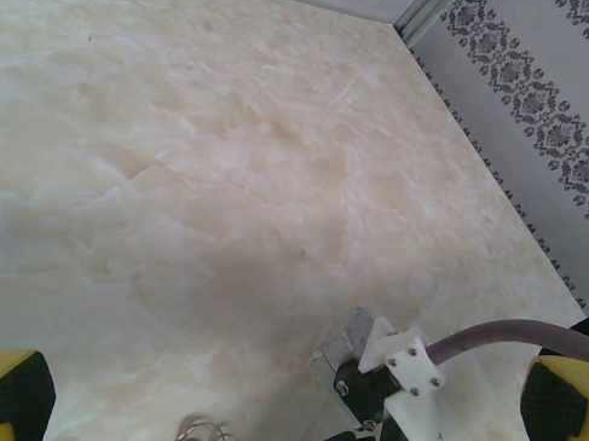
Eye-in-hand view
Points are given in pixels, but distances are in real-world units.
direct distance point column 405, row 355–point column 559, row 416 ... 96 millimeters
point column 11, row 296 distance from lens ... 248 millimeters
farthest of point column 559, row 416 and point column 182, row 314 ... point column 182, row 314
